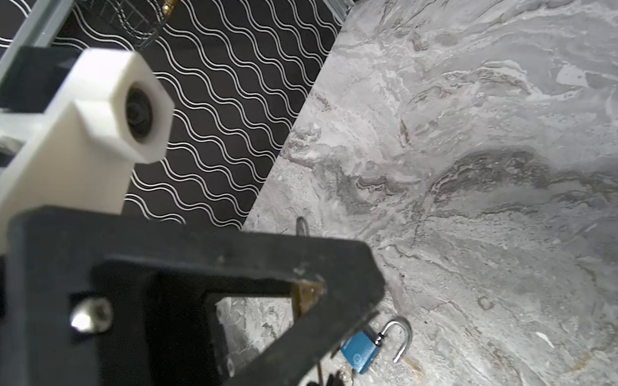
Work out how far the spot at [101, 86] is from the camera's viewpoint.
4.4 in

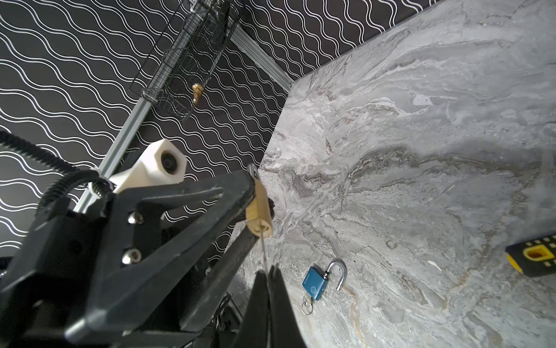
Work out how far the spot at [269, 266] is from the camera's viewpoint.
17.5 in

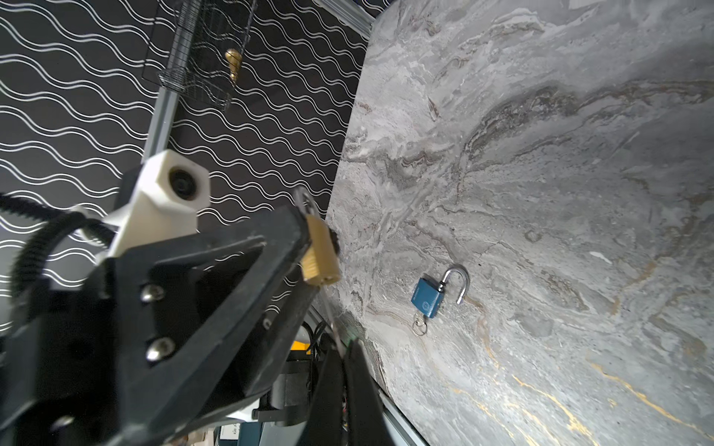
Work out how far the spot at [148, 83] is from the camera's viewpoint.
19.3 in

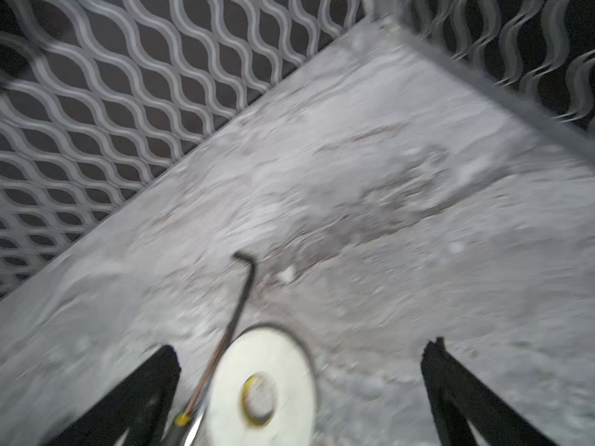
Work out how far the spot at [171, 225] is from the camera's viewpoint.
16.5 in

